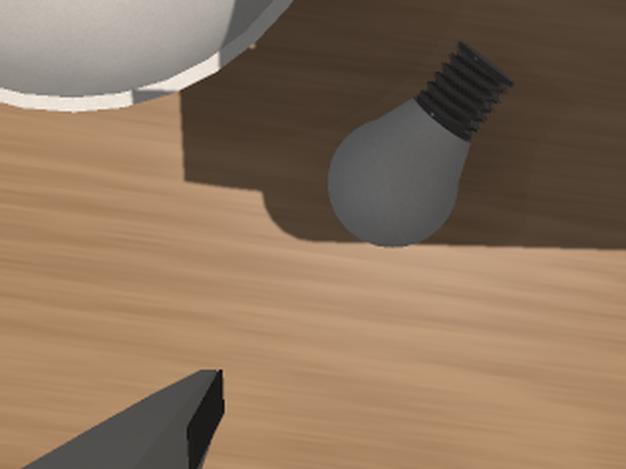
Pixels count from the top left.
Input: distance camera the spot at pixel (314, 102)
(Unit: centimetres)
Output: 20.1 centimetres.
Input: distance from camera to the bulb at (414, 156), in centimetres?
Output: 17.3 centimetres.
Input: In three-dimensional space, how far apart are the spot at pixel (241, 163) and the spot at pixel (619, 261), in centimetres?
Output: 10.2 centimetres.
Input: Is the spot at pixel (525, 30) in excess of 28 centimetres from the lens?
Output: No.
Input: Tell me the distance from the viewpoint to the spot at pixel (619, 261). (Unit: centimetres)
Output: 20.1 centimetres.
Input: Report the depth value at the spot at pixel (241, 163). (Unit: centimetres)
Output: 20.9 centimetres.
